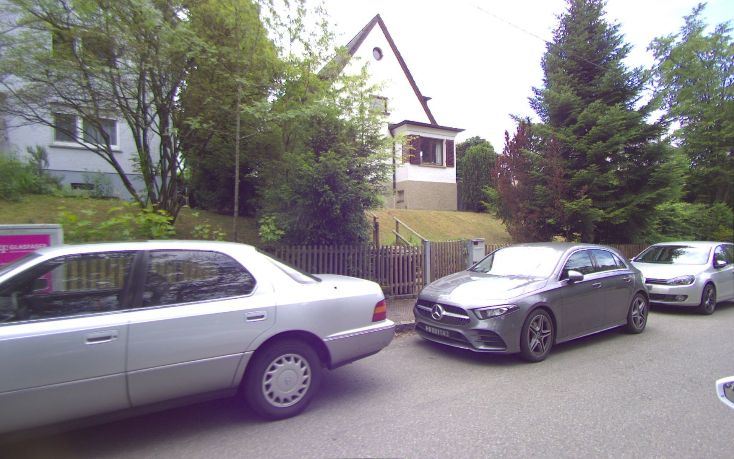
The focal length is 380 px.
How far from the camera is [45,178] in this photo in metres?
11.0

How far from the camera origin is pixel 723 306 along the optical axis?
8158 millimetres

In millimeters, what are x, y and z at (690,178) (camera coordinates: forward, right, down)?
(20132, 17165, -2744)

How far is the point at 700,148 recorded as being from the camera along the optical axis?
20669 mm

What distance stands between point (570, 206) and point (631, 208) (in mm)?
2732

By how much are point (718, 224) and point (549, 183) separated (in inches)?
515

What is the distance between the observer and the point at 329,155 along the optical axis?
6736mm

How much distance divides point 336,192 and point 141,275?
166 inches

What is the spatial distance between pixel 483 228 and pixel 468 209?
2231mm

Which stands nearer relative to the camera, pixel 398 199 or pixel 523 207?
pixel 523 207

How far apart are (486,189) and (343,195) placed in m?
10.5

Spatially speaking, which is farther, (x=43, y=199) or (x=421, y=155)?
(x=421, y=155)

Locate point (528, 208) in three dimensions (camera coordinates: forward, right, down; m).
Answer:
(12.85, 5.43, -0.77)

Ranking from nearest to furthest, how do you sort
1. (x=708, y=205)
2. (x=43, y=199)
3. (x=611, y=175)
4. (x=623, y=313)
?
(x=623, y=313) < (x=43, y=199) < (x=611, y=175) < (x=708, y=205)

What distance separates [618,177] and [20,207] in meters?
17.1

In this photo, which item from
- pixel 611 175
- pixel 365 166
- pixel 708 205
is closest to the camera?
pixel 365 166

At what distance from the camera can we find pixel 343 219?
724cm

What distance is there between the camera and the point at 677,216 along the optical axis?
18439 millimetres

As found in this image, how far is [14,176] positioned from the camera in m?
9.80

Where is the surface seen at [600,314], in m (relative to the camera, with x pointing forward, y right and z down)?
(5.53, 3.39, 1.16)

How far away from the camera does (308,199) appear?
22.4 feet

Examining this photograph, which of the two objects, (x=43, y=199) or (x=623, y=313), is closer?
(x=623, y=313)

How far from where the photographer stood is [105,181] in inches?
518
